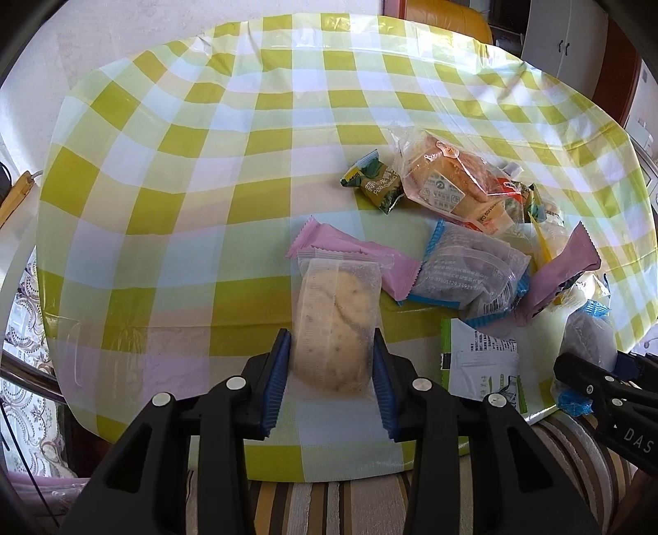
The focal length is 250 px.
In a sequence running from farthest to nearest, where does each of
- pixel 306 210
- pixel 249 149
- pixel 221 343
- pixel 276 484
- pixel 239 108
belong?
pixel 239 108, pixel 249 149, pixel 306 210, pixel 221 343, pixel 276 484

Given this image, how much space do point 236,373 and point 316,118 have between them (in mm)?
319

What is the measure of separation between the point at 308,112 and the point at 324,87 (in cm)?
8.0

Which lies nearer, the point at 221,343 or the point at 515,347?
the point at 515,347

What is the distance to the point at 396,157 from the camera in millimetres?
164

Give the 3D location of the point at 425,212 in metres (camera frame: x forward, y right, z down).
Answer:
(0.205, 0.083, -0.053)

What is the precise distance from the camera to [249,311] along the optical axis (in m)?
0.16

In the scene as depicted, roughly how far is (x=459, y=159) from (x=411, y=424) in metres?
0.18

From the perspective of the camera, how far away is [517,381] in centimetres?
10.8

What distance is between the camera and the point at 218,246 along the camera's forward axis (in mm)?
190

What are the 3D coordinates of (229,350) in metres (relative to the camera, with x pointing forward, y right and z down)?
(0.147, -0.064, 0.048)

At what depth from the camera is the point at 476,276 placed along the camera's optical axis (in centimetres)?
12.9

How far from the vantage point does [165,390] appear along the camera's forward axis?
13.0cm

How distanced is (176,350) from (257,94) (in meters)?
0.38

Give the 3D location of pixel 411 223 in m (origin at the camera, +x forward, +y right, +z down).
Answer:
(0.198, 0.066, -0.041)

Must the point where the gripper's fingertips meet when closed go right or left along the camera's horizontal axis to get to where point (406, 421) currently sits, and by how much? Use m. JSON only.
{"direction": "right", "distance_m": 0.023}

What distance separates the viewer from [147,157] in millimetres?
208

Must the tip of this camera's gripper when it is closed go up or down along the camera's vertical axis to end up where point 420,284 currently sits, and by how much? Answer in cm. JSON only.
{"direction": "up", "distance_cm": 2.8}

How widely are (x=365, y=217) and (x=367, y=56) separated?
0.38 meters

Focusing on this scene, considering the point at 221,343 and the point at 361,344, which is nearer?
the point at 361,344

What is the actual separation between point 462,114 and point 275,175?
34.1 centimetres

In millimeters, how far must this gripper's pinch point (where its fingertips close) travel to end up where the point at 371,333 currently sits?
26

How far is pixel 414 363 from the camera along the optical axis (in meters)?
0.14

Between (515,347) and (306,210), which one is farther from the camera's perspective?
(306,210)

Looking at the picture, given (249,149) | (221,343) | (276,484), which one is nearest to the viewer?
(276,484)

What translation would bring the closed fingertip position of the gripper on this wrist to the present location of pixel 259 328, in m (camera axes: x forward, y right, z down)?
(0.025, -0.045, 0.000)

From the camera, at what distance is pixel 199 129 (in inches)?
10.10
